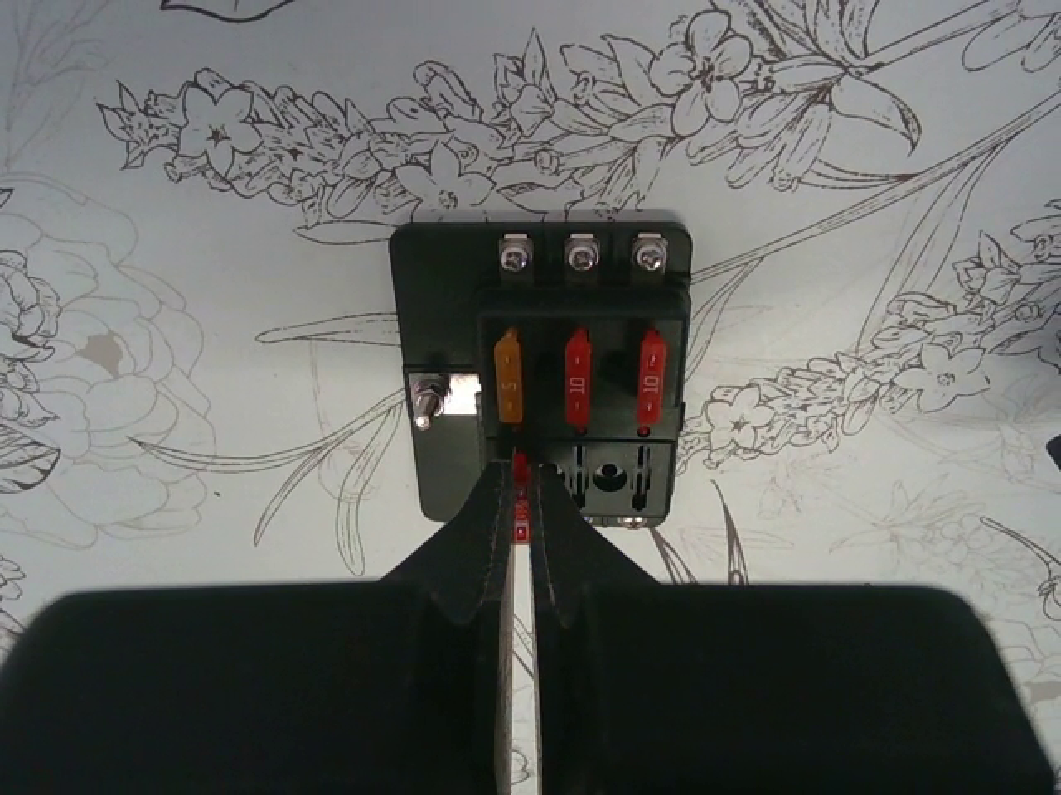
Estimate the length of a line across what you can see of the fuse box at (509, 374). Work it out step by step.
True size ≈ 6.9 cm
Opposite edges: (405, 374), (682, 374)
Size in the image = 682 - 405 = 277 px
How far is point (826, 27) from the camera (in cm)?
13.0
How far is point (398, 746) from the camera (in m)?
0.037
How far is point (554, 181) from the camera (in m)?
0.148
